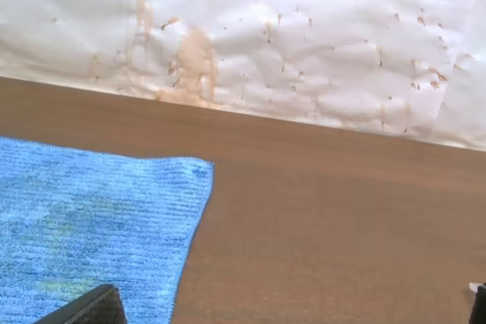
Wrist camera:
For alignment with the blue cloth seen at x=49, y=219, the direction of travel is left.
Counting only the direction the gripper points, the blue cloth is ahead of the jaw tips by 20.1cm.
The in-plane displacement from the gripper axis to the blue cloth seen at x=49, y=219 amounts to 22.8cm to the left and 12.3cm down.
